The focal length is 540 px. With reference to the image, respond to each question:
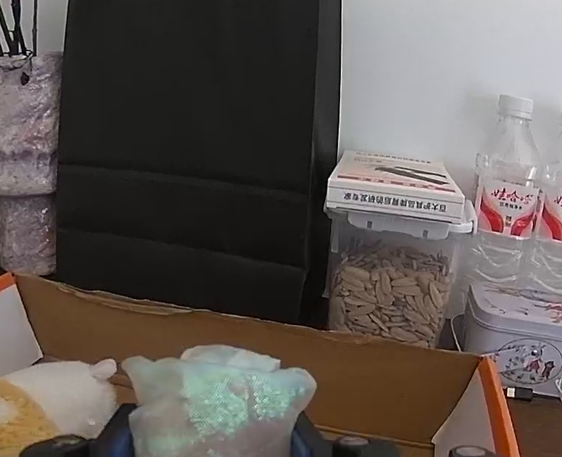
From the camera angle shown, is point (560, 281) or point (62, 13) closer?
point (560, 281)

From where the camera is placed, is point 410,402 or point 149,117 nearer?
point 410,402

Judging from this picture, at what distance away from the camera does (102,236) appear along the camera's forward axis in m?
0.49

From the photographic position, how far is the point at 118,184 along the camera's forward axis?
1.574 feet

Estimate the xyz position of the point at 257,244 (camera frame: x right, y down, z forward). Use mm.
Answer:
(-20, 13, 451)

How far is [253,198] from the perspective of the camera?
443 millimetres

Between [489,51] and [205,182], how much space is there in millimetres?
293

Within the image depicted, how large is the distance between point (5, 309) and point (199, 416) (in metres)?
0.28

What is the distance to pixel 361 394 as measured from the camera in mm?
315

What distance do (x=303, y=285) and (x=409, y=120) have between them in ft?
0.63

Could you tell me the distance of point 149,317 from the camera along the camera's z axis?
336mm

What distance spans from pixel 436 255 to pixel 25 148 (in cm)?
39.4

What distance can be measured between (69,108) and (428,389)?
0.40 meters

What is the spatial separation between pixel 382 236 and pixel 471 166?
0.14m

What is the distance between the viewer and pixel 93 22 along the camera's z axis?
45.6cm

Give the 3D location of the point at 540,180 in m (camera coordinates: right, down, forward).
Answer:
(0.235, -0.048, 0.447)

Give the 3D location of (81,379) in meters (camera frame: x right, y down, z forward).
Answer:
(-0.111, 0.084, 0.278)

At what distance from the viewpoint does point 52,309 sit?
35.3 cm

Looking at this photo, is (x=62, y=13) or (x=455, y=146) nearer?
(x=455, y=146)

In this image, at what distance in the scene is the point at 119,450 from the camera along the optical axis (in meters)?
0.10

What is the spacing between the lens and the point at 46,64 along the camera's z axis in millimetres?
479

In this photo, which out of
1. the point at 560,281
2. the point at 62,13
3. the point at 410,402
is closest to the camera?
the point at 410,402

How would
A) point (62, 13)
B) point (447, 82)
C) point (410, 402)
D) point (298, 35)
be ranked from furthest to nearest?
point (62, 13) > point (447, 82) > point (298, 35) > point (410, 402)
